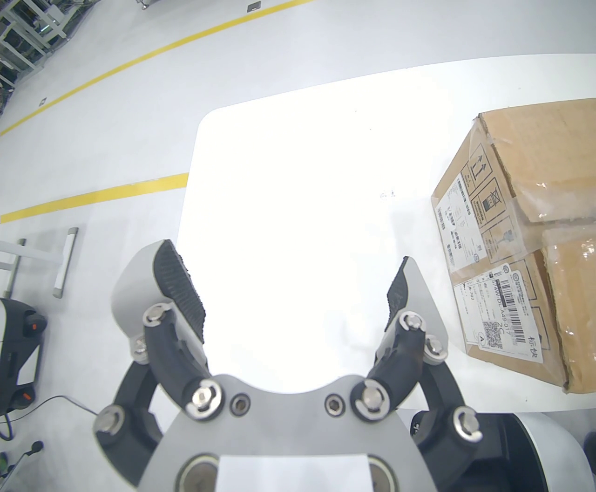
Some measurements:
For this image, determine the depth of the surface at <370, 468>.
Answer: About 48 millimeters.
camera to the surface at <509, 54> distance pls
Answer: About 1002 millimeters.
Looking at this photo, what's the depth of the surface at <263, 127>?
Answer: About 478 millimeters.
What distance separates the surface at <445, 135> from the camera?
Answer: About 368 millimeters.
